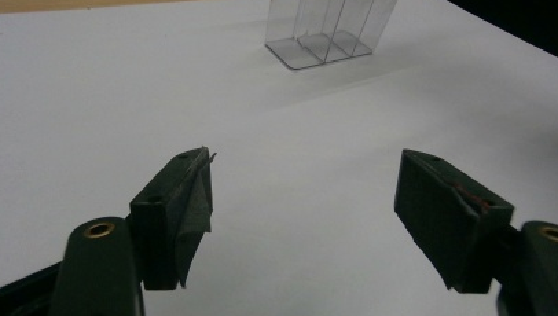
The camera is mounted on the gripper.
1. Which one is more in the foreground, the spot at 380,234 or the spot at 337,149? Use a full sentence.
The spot at 380,234 and the spot at 337,149 differ in depth, and the closer of them is the spot at 380,234.
2. how far away is the spot at 428,102 from the camera in this shot
Use a full sentence.
The spot at 428,102 has a depth from the camera of 32 cm.
3. What's the spatial distance between the spot at 428,102 and the spot at 105,193? Reply in plain English.
Straight-line distance, the spot at 428,102 to the spot at 105,193: 31 cm.
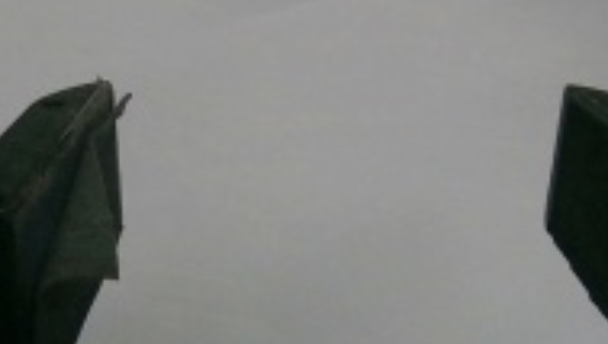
4. Which one is more in the foreground, the spot at 561,33 or the spot at 98,1? Use a full sentence.
The spot at 561,33 and the spot at 98,1 differ in depth, and the closer of them is the spot at 98,1.
5. how far away is the spot at 522,27 from the camera in this shot
Use a full sentence.
The spot at 522,27 has a depth from the camera of 29 cm.
6. What's the spatial distance between the spot at 184,36 and the spot at 355,114? Reply in plain English.
Straight-line distance, the spot at 184,36 to the spot at 355,114: 7 cm.
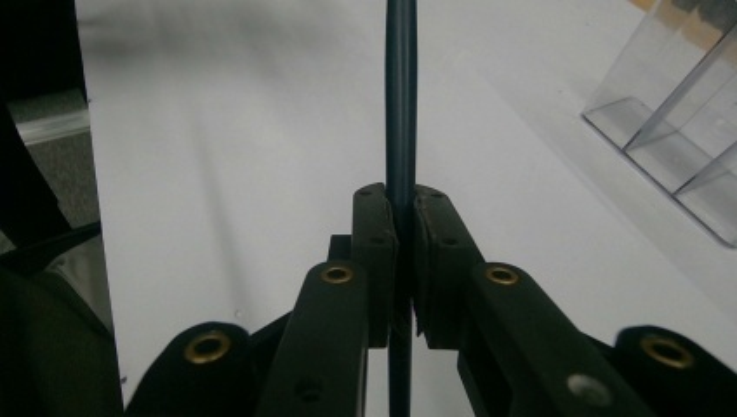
7. Which one is more in the foreground, the spot at 442,131 or the spot at 487,46? Use a full sentence.
The spot at 442,131 and the spot at 487,46 differ in depth, and the closer of them is the spot at 442,131.
8. how far away is the spot at 656,252 from the camera in this shot
Use a full sentence.
The spot at 656,252 has a depth from the camera of 22 cm.
9. What's the spatial distance between the spot at 103,370 and the spot at 442,131? Reply in plain English.
Straight-line distance, the spot at 103,370 to the spot at 442,131: 28 cm.
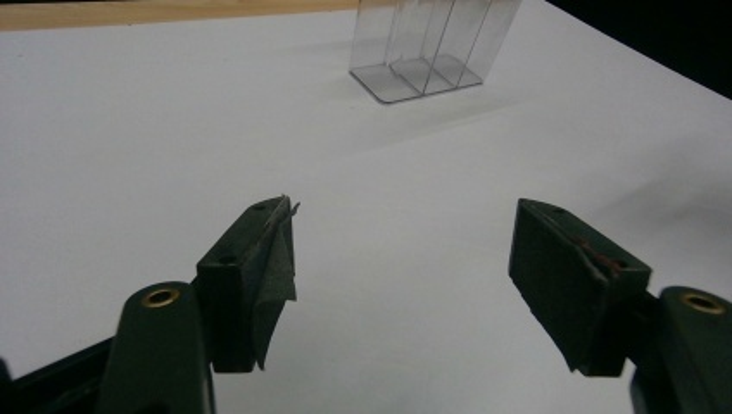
10. Which one is more in the foreground, the spot at 71,242 or the spot at 11,114? Use a full sentence.
The spot at 71,242 and the spot at 11,114 differ in depth, and the closer of them is the spot at 71,242.
11. how far away is the spot at 206,137 from the camera in this shot
Use a full sentence.
The spot at 206,137 has a depth from the camera of 25 cm.
12. What's the spatial distance between the spot at 208,185 and the spot at 206,137? Reply in plain English.
Straight-line distance, the spot at 208,185 to the spot at 206,137: 5 cm.
